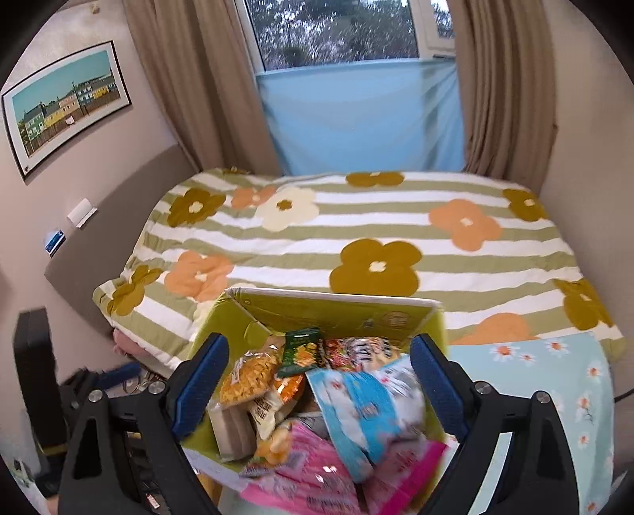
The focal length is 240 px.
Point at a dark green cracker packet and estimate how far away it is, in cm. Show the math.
Location: (299, 353)
Endpoints: (282, 354), (323, 350)
Apparent size = sqrt((323 - 282)^2 + (354 - 350)^2) = 41 px
Real size: about 5.6 cm
Distance = focal length * real size / apparent size = 240 * 5.6 / 41 = 32.8 cm
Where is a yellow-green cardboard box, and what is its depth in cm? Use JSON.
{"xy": [396, 315], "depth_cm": 29.4}
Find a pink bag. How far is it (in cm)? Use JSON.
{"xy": [313, 472], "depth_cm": 16.2}
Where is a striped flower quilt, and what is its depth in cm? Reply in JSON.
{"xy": [377, 246], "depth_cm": 79.0}
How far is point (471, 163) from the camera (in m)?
0.997
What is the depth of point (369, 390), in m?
0.175
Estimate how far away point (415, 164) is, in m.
1.260
